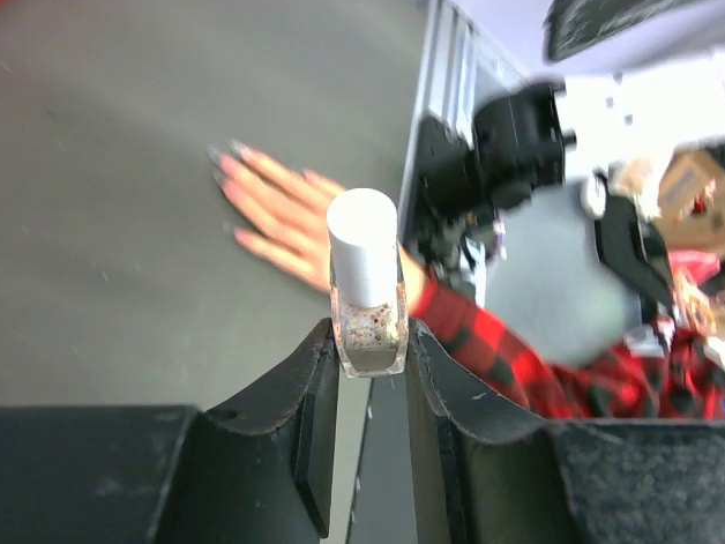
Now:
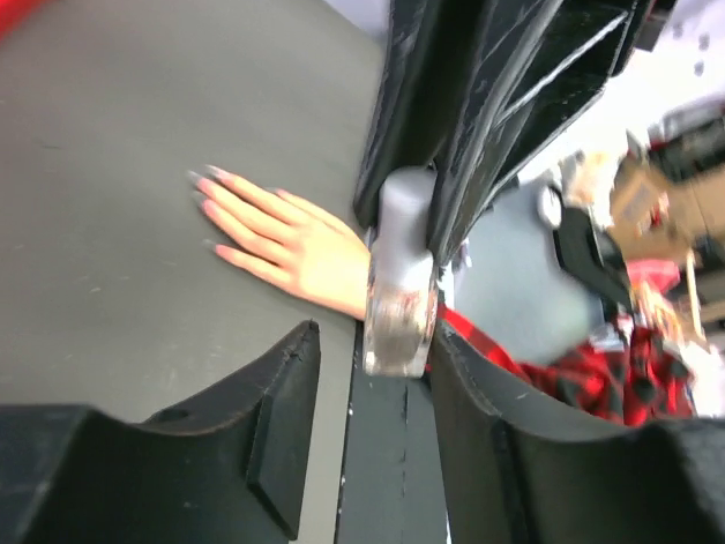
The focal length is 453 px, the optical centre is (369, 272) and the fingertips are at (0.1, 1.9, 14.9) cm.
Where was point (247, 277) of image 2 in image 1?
[267, 267]
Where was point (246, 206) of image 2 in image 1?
[269, 189]
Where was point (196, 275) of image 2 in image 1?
[215, 263]
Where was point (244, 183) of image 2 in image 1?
[269, 163]
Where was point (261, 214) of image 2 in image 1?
[285, 198]
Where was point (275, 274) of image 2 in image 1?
[296, 264]
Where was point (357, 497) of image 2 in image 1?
[371, 500]
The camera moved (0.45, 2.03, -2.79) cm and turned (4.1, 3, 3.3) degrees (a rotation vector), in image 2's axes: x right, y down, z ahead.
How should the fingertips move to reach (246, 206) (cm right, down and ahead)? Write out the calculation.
Same point in image 1: (269, 189)
Lens distortion: small
With the camera's turn undone = (269, 189) rotated by (-4.1, -3, -3.3) degrees = (241, 228)
Shift in y = 228 - 206 = 22 px
Pixels from centre = 228 - 272 = -44 px
Depth = (focal length * move down - pixels from centre * move ahead) / shift = (453 * 2.03 - (-44) * (-2.79)) / 22 = (919.59 - 122.76) / 22 = 796.83 / 22 = 36.2 cm
Right of the camera = (x - centre x) * depth / focal length = (246 - 369) * 36.2 / 453 = -9.8 cm
Down from the camera = (y - centre y) * depth / focal length = (206 - 272) * 36.2 / 453 = -5.3 cm
From the fingertips = (right, down, depth) - fingertips = (-9.8, -5.3, 36.2) - (0.1, 1.9, 14.9) = (-9.9, -7.2, 21.3) cm
Between the fingers? no
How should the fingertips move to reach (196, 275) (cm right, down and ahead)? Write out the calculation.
Same point in image 1: (215, 263)
Lens distortion: small
With the camera's turn undone = (215, 263) rotated by (-4.1, -3, -3.3) degrees = (188, 305)
Shift in y = 305 - 275 = 30 px
Pixels from centre = 305 - 272 = 33 px
Depth = (focal length * move down - pixels from centre * move ahead) / shift = (453 * 2.03 - 33 * (-2.79)) / 30 = (919.59 - (-92.07)) / 30 = 1011.66 / 30 = 33.7 cm
Right of the camera = (x - centre x) * depth / focal length = (196 - 369) * 33.7 / 453 = -12.9 cm
Down from the camera = (y - centre y) * depth / focal length = (275 - 272) * 33.7 / 453 = 0.2 cm
From the fingertips = (right, down, depth) - fingertips = (-12.9, 0.2, 33.7) - (0.1, 1.9, 14.9) = (-13.0, -1.7, 18.8) cm
Between the fingers? no
